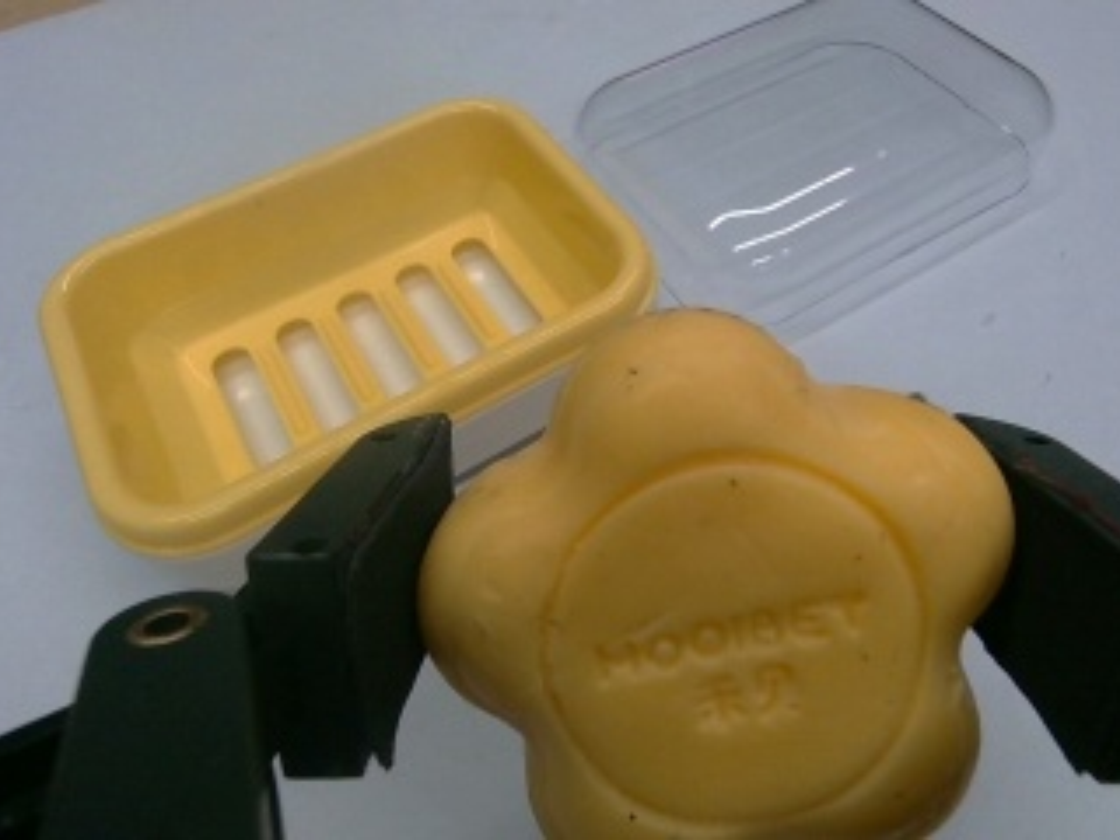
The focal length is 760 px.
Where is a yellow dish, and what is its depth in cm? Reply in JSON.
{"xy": [390, 285], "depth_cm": 21.0}
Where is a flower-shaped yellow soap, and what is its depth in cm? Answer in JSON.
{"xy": [712, 572], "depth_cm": 6.5}
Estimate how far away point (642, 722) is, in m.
0.066
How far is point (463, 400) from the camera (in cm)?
16.0
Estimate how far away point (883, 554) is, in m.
0.065
